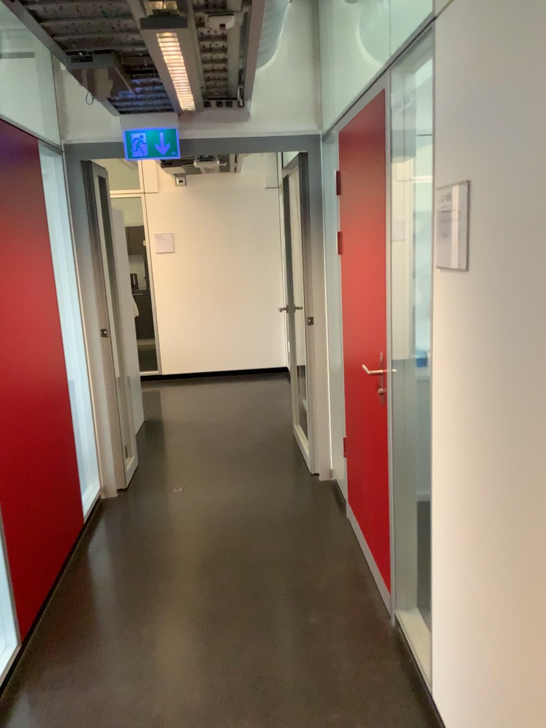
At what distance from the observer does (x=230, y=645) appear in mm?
2408

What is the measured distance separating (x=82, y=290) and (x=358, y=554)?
2.17 meters

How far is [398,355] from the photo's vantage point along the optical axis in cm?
230

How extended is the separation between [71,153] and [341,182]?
186 centimetres

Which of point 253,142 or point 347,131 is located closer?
point 347,131

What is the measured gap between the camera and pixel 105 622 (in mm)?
2596

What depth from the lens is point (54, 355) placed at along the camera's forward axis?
291 cm

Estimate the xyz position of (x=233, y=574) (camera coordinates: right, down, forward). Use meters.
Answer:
(-0.19, 1.06, 2.91)

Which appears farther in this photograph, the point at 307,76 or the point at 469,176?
the point at 307,76

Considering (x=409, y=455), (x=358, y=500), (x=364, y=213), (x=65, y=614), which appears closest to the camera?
(x=409, y=455)

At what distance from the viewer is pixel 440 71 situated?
61.4 inches

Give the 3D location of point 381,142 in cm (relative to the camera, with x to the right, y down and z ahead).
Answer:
(41, -81, 229)

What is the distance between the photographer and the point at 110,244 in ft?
13.6

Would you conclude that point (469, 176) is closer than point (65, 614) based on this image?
Yes

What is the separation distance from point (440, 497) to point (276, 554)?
155 centimetres

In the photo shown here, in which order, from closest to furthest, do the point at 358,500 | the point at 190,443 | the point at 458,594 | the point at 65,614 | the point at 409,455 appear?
the point at 458,594
the point at 409,455
the point at 65,614
the point at 358,500
the point at 190,443

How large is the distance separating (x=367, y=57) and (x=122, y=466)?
2.95 metres

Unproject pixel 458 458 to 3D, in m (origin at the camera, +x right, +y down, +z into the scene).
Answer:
(0.49, 0.27, 1.60)

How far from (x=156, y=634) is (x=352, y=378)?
1.40 metres

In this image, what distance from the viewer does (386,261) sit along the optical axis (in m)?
2.37

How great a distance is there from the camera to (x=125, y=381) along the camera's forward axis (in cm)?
423

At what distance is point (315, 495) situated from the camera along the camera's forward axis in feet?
12.4

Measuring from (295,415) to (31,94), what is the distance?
2.64 m
